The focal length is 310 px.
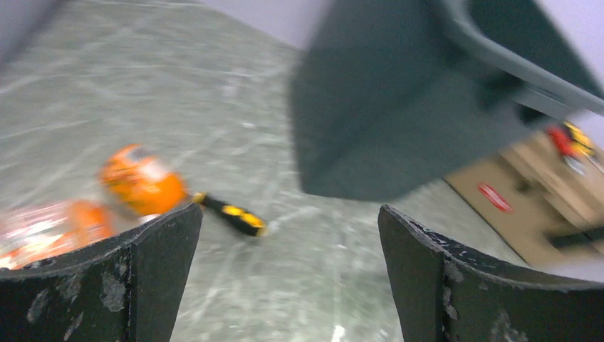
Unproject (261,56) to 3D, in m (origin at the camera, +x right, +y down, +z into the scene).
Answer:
(-0.083, -0.240, 0.634)

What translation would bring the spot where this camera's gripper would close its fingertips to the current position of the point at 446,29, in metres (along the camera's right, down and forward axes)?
(0.124, -0.134, 0.098)

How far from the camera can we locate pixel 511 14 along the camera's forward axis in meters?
0.457

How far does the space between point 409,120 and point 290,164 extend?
0.808 ft

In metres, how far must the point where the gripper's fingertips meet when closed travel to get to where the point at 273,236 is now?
0.320

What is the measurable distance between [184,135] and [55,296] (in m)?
0.435

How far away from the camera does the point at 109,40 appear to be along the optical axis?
489mm

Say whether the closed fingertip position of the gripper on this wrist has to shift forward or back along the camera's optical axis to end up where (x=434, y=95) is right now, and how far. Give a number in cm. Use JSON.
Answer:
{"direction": "forward", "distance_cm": 14.9}

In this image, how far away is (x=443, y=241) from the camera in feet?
0.314

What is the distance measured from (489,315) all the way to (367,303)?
0.454m

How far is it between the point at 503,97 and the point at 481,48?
8.5 centimetres

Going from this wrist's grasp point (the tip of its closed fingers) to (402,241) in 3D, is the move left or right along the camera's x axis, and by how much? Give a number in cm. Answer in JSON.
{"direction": "right", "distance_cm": 4.3}

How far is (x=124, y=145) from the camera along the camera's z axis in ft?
1.381

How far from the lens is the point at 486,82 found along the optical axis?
28.1cm

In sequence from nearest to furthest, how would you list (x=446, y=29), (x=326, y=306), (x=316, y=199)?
(x=446, y=29) < (x=326, y=306) < (x=316, y=199)

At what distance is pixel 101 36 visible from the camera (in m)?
0.486

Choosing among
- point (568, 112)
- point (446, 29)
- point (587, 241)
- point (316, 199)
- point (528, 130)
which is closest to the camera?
point (446, 29)

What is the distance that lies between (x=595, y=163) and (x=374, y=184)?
469mm

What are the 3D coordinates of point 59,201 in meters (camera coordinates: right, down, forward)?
(-0.283, 0.033, 0.356)

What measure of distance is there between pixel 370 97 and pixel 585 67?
27.4 centimetres

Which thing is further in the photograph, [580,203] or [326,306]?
[580,203]

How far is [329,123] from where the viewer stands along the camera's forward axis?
430 millimetres

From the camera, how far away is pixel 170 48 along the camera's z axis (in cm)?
53.8

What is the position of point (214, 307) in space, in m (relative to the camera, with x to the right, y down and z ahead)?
(-0.108, 0.166, 0.377)

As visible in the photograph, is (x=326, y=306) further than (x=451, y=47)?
Yes

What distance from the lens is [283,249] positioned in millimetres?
455

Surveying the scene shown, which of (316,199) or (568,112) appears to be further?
(316,199)
